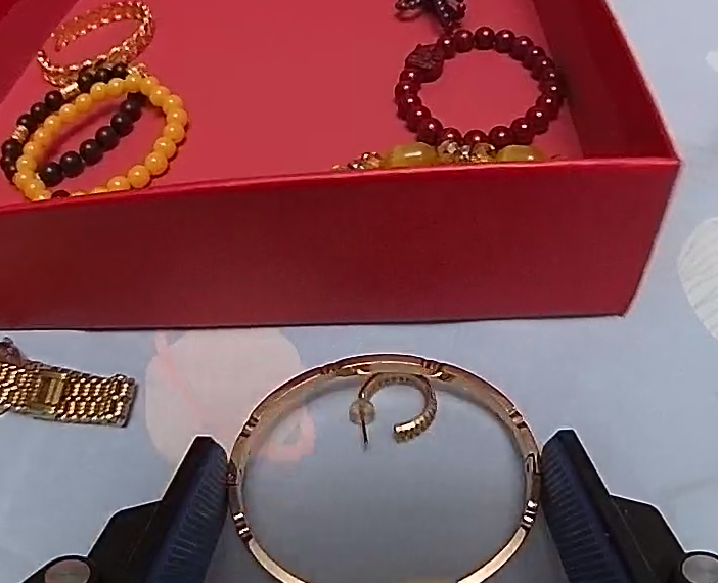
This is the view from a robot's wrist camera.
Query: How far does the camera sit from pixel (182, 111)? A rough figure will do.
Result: Pixel (182, 111) sits 0.21 metres from the camera.
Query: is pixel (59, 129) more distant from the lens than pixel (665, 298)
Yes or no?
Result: Yes.
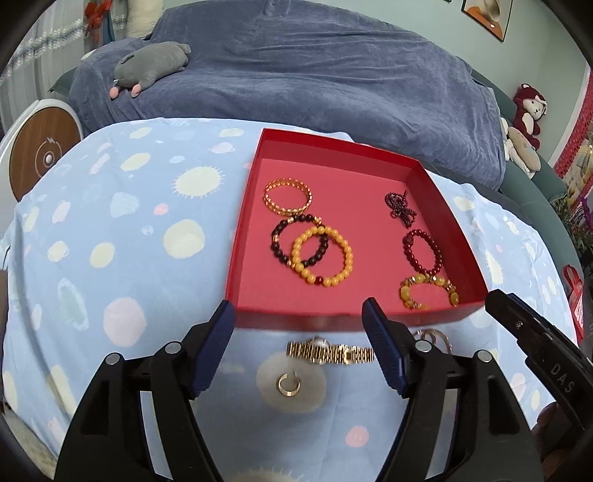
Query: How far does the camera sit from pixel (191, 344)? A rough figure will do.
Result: Pixel (191, 344) sits 0.08 metres from the camera.
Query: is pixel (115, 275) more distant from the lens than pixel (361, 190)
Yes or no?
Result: No.
